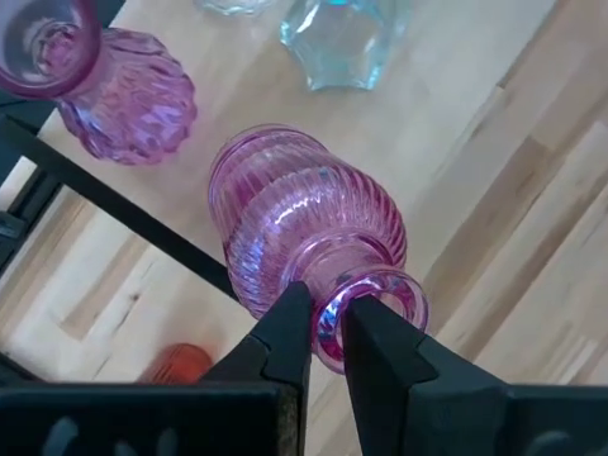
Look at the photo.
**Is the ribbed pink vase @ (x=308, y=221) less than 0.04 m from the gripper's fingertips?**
Yep

